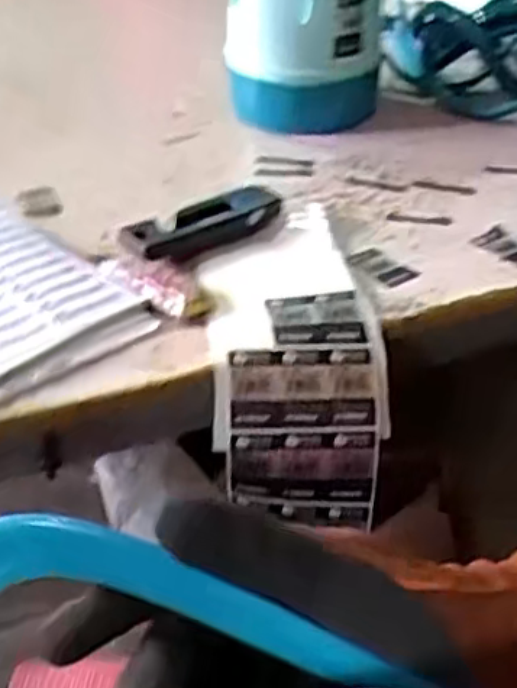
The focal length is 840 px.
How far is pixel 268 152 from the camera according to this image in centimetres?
86.1

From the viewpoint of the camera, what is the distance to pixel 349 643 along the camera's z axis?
25.5 centimetres

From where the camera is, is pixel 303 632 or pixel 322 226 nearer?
pixel 303 632

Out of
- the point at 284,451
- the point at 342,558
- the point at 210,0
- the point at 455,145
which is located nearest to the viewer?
the point at 342,558

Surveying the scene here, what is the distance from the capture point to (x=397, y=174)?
2.620 feet

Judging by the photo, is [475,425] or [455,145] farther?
[475,425]

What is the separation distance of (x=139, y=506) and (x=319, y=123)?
1.444 feet

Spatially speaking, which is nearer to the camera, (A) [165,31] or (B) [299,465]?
(B) [299,465]

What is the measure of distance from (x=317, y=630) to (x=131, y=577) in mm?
61

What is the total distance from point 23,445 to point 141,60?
64.1 centimetres

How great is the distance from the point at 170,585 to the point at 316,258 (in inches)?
16.95

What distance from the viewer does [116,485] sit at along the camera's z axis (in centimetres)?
74.8

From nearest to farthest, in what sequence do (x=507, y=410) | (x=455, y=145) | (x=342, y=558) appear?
(x=342, y=558)
(x=455, y=145)
(x=507, y=410)

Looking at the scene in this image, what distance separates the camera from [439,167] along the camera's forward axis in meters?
0.80

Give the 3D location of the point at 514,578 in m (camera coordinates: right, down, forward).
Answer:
(0.087, 0.080, 0.279)

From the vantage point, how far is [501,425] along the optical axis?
4.727 ft

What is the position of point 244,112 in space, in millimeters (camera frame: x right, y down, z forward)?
(-16, -232, 890)

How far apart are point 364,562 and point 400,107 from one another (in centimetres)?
76.4

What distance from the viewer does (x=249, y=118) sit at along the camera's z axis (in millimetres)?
891

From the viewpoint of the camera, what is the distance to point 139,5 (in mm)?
1110

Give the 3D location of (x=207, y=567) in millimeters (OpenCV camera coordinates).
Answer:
(-15, 67, 243)

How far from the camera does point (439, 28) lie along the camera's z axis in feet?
3.13

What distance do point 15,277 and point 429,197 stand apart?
0.37m
